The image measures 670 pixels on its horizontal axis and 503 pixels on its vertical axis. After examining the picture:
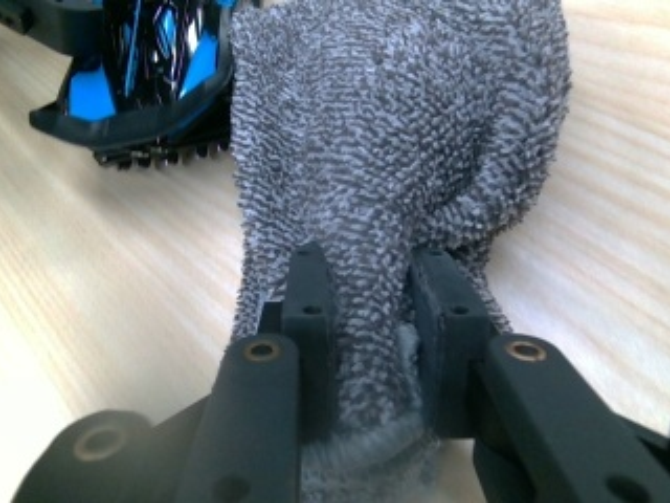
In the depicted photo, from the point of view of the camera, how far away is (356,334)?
0.082 m

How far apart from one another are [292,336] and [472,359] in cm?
2.9

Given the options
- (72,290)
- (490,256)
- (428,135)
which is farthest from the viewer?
(72,290)

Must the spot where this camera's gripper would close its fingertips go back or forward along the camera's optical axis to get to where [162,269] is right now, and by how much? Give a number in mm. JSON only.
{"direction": "forward", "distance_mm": 35}

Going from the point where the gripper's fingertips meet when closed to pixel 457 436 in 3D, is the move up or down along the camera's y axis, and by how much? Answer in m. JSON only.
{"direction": "down", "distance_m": 0.025}

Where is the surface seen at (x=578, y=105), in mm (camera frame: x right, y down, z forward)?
(75, -45, 141)

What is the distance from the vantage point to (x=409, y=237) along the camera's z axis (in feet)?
0.304

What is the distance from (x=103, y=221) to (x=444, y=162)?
125 millimetres

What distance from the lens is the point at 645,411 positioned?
4.20 inches

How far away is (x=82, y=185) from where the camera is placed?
0.558 feet

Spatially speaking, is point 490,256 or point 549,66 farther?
point 490,256

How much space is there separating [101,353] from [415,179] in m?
0.112

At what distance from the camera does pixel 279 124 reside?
111 millimetres

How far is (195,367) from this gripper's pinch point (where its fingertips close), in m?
0.058

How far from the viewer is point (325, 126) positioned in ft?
0.320

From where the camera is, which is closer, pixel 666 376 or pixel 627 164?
pixel 666 376

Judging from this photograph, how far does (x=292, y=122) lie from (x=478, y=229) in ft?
0.162

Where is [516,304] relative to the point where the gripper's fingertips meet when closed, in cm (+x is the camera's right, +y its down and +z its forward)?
(4.2, 0.8, 0.9)

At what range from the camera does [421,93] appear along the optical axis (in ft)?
0.303

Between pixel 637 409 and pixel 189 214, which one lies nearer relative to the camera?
pixel 637 409

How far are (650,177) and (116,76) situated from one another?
0.550ft

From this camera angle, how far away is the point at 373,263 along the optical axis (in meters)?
0.086

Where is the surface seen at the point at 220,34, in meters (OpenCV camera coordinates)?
(-0.035, -0.067, 0.139)

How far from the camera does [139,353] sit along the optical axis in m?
0.138

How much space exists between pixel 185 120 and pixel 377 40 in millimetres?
63

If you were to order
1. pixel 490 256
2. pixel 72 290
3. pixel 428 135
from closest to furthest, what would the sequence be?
pixel 428 135 → pixel 490 256 → pixel 72 290

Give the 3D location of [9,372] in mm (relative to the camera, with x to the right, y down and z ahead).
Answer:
(-106, 39, 145)
